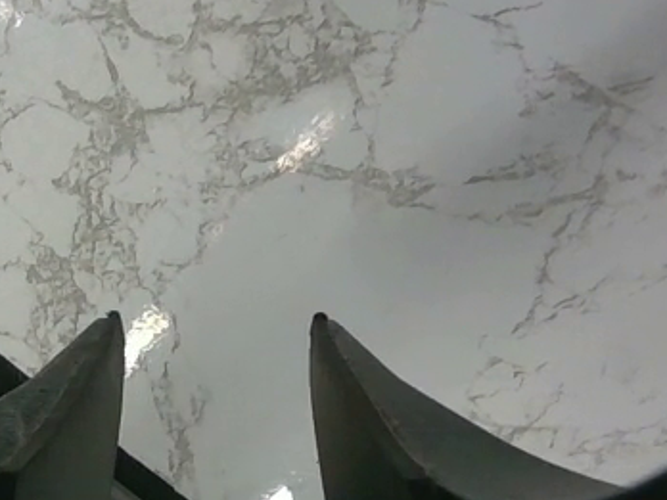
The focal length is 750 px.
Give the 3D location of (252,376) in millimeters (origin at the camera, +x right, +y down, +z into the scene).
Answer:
(-30, 46, 270)

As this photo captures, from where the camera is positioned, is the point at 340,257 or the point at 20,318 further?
the point at 20,318

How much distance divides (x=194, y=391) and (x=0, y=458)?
0.663ft

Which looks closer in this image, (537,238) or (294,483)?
(537,238)

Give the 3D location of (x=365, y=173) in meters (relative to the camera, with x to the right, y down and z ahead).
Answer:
(0.009, -0.023, 0.229)

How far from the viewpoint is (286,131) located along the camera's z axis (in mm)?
226

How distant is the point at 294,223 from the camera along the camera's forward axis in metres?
0.239

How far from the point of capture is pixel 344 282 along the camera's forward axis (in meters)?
0.247

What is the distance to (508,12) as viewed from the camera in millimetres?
203

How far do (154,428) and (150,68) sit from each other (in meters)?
0.143

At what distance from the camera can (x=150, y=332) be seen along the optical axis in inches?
10.52

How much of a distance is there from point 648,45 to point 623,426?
0.404ft

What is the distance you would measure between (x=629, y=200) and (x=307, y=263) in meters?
0.095

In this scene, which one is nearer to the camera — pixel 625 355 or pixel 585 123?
pixel 585 123

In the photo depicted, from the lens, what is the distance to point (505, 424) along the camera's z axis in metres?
0.264

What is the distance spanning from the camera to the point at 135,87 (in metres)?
0.225

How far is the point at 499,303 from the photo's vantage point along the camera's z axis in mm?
243

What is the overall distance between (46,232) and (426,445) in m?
0.201

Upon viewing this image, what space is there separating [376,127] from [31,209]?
12.3cm

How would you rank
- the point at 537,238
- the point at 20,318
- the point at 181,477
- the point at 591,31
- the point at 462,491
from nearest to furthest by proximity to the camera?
the point at 462,491, the point at 591,31, the point at 537,238, the point at 20,318, the point at 181,477

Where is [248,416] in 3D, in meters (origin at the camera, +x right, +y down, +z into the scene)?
(-0.032, 0.062, 0.279)

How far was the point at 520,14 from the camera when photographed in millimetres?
203

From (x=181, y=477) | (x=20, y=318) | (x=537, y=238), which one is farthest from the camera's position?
(x=181, y=477)
